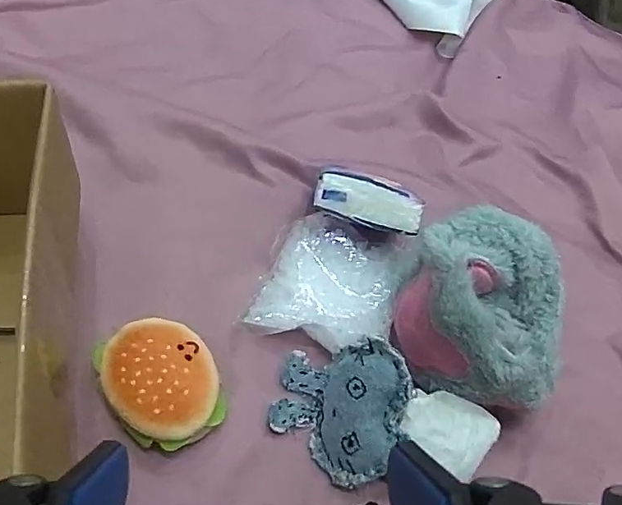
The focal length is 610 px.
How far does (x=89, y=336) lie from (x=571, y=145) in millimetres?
349

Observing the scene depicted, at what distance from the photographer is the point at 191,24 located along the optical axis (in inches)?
16.16

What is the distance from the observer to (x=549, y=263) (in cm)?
25.9

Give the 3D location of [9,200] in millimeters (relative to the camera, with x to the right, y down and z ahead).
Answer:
(-149, -28, 279)

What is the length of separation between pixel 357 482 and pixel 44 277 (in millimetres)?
150

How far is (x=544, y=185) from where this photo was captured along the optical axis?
392mm

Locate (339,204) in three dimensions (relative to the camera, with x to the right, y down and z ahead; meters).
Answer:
(0.013, -0.022, 0.282)

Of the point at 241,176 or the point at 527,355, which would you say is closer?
the point at 527,355

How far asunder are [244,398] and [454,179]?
0.19 meters

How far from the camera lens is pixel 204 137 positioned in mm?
342

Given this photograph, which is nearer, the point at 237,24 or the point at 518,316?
the point at 518,316

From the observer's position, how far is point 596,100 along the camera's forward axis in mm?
457

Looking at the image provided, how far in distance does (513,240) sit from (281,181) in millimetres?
138

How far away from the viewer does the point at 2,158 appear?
0.26 metres

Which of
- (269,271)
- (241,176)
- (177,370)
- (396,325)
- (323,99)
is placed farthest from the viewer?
(323,99)

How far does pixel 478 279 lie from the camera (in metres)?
0.25

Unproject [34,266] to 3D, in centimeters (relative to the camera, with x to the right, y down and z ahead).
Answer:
(-9.3, 0.4, 19.1)

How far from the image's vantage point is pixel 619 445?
28.3 cm

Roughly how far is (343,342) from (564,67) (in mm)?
351

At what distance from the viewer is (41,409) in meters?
0.18

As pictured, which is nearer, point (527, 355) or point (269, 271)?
point (527, 355)

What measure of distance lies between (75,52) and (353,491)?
1.055ft

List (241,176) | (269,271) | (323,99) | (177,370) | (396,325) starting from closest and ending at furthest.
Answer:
1. (177,370)
2. (396,325)
3. (269,271)
4. (241,176)
5. (323,99)
